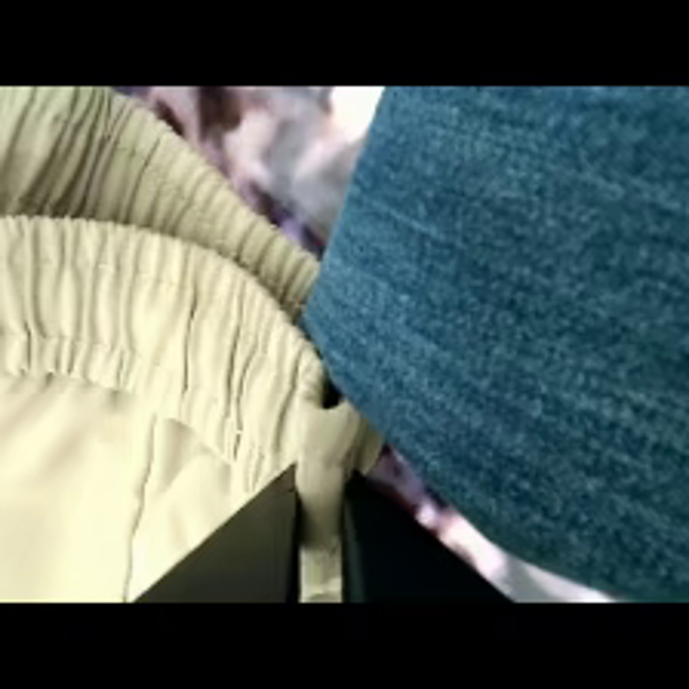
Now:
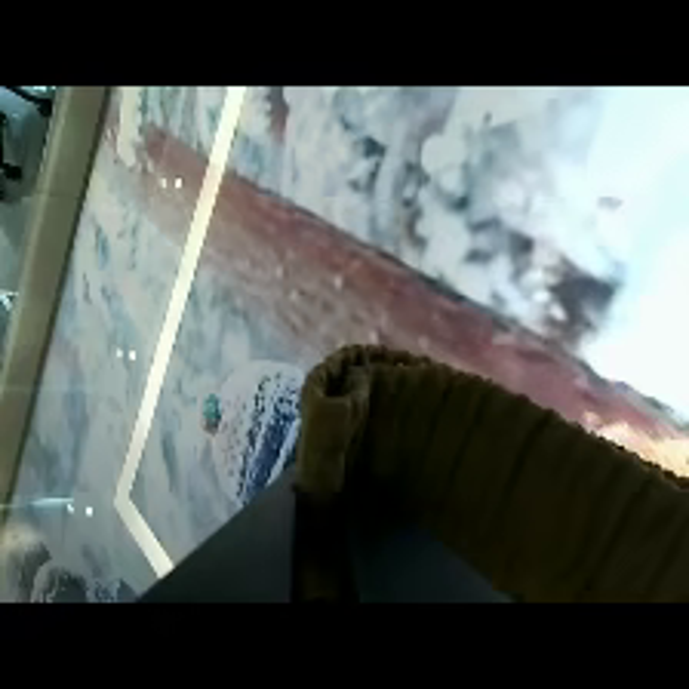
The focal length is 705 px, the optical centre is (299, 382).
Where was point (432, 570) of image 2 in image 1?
on the gripper
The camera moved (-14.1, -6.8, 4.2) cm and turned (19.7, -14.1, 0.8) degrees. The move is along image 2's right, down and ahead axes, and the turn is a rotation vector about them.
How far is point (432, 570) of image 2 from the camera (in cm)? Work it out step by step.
Same point in image 1: it moves with the camera, so can't triangulate
Depth ≈ 11.3 cm
